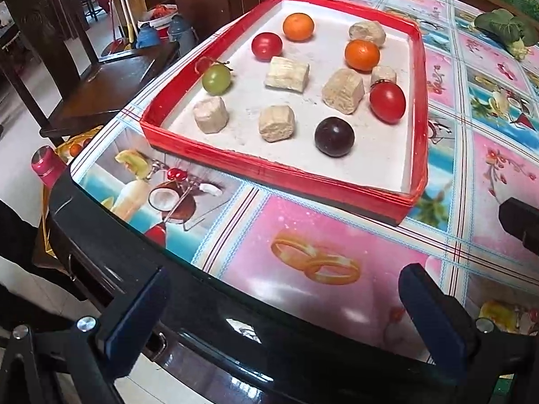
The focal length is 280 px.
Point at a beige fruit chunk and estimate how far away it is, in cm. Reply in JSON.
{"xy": [344, 89], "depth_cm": 20.2}
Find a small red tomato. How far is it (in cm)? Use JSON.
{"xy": [267, 44], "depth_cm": 24.1}
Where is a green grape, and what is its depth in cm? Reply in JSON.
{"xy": [217, 77], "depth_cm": 21.7}
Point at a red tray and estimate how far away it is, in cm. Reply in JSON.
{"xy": [373, 202], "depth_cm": 14.9}
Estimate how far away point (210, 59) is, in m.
0.228
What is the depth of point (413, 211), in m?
0.171
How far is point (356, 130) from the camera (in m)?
0.207
